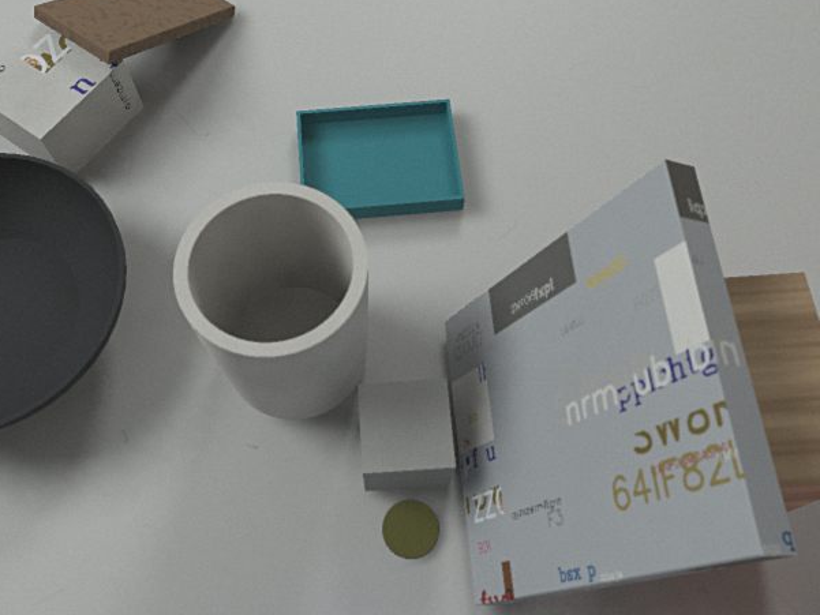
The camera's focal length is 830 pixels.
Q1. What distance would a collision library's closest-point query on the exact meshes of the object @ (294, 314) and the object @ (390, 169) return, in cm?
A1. 3 cm

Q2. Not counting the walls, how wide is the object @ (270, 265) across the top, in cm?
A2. 5 cm

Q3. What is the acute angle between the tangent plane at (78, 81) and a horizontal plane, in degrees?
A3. 0 degrees

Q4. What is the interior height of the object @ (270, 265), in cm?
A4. 7 cm

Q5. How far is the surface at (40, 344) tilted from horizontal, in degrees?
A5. 0 degrees

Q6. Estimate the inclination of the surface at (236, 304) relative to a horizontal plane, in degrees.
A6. 87 degrees

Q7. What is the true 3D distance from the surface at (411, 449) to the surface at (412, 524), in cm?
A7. 4 cm

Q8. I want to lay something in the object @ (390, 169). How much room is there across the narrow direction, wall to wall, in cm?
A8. 5 cm

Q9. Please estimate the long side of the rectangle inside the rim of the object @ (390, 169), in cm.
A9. 6 cm

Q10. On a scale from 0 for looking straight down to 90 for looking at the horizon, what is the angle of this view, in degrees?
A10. 23 degrees

